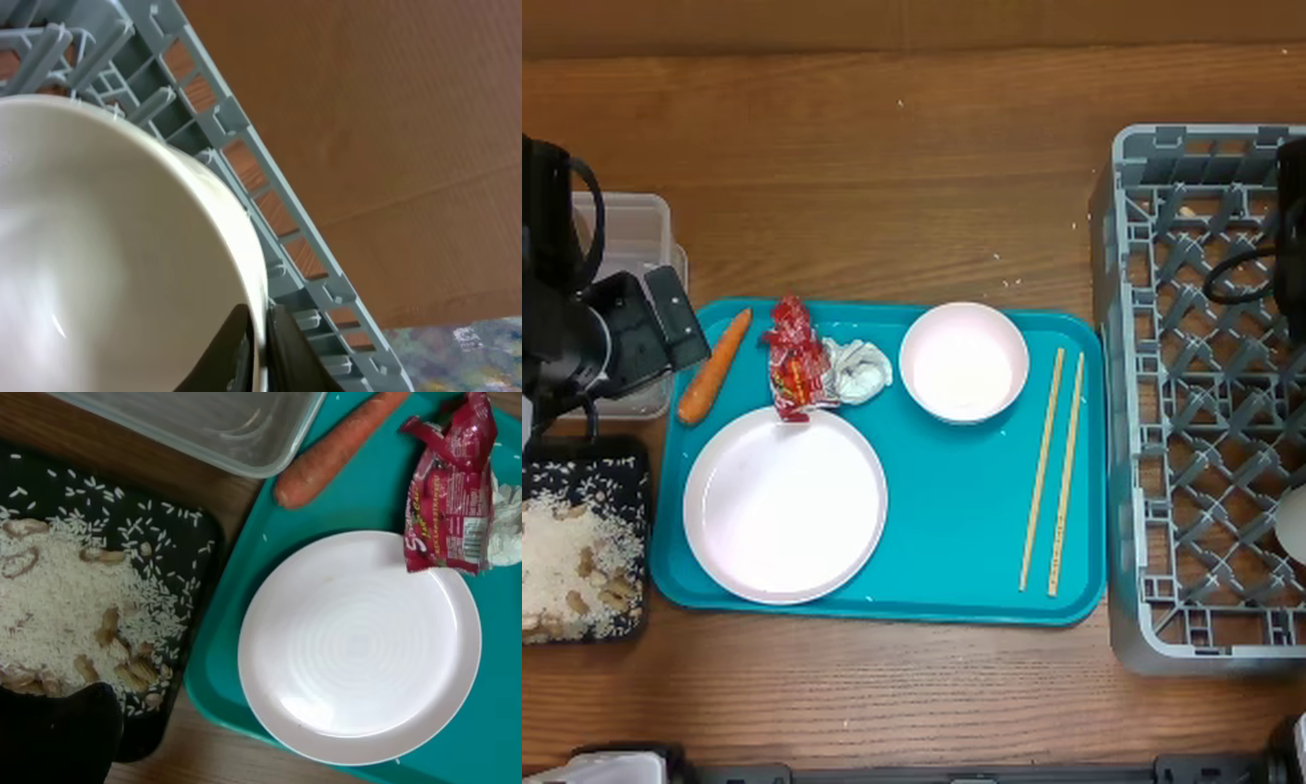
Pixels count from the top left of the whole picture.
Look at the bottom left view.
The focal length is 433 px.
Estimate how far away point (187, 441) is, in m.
0.301
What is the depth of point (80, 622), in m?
0.307
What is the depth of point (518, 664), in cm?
37.0
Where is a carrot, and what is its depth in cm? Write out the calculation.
Pixel: (339, 441)
Opposite edges: (334, 427), (357, 451)
Span in the image = √((357 − 334)² + (451 − 427)²) = 33 px
Physical span ≈ 2.3 cm
Distance from the camera = focal length × physical span / span in the image = 433 × 2.3 / 33 = 30.2 cm
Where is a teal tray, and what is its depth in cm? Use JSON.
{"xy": [500, 700], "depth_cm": 37.3}
